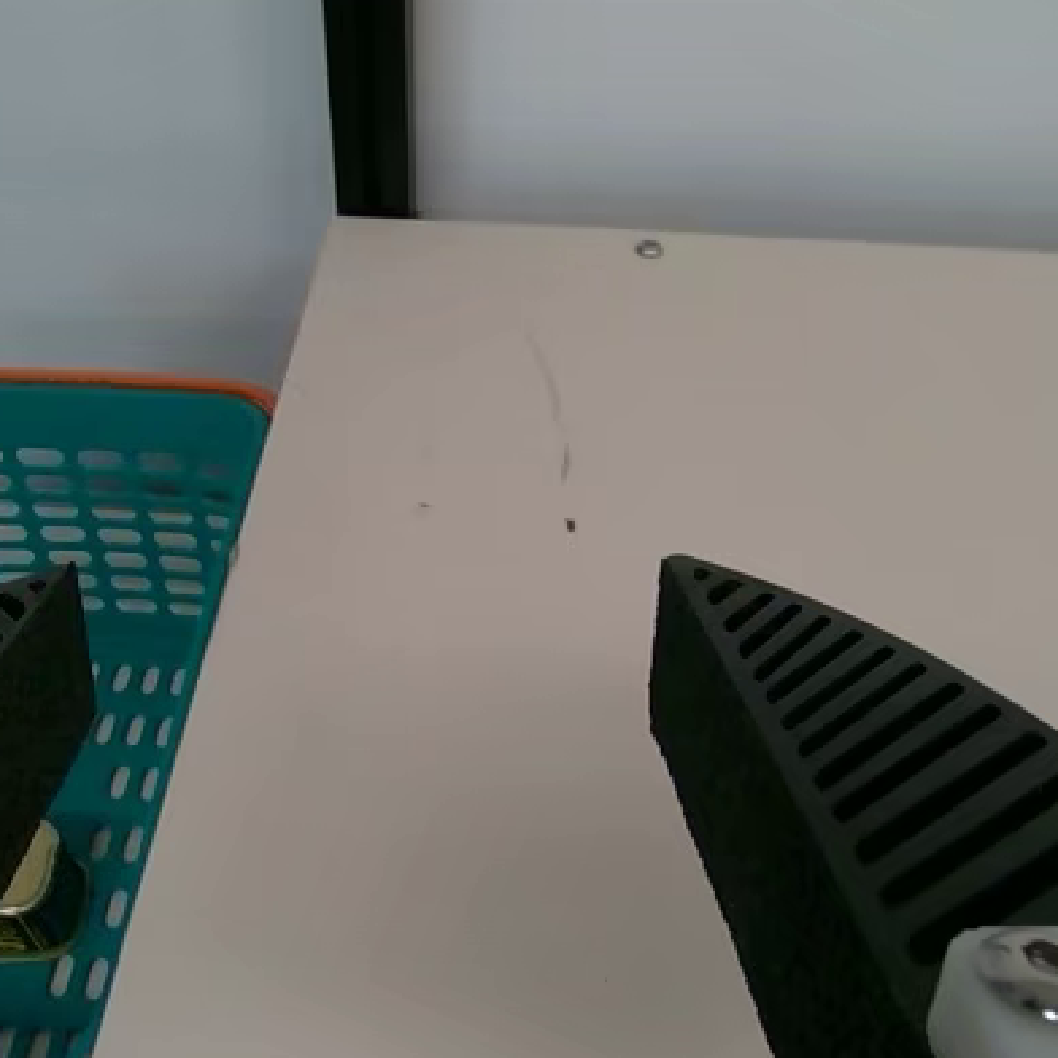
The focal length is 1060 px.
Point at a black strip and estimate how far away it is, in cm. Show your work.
Location: (371, 168)
Edges: (329, 83), (408, 81)
Apparent span = √((408 − 329)² + (83 − 81)²) = 79 px
Actual span ≈ 3.8 cm
Distance from the camera = focal length × actual span ÷ apparent span = 1060 × 3.8 ÷ 79 = 51.0 cm
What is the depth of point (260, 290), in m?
0.64
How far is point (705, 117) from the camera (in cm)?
54.5
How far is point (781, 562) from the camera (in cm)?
40.0
